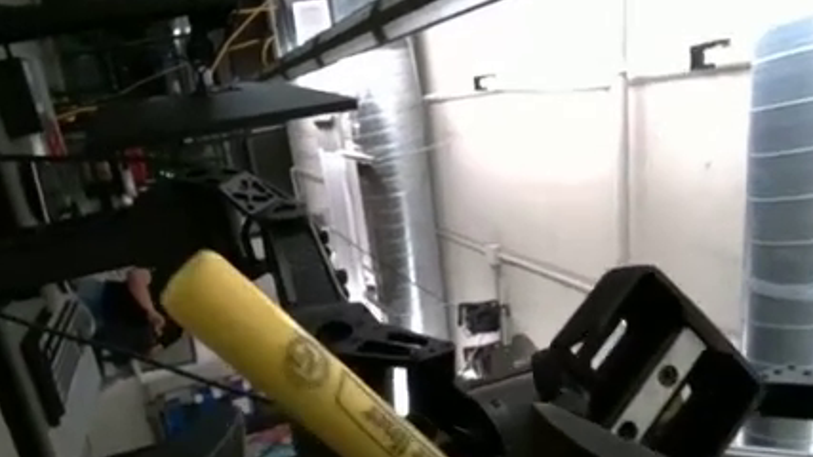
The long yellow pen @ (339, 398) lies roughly 25 mm from the fingertips.
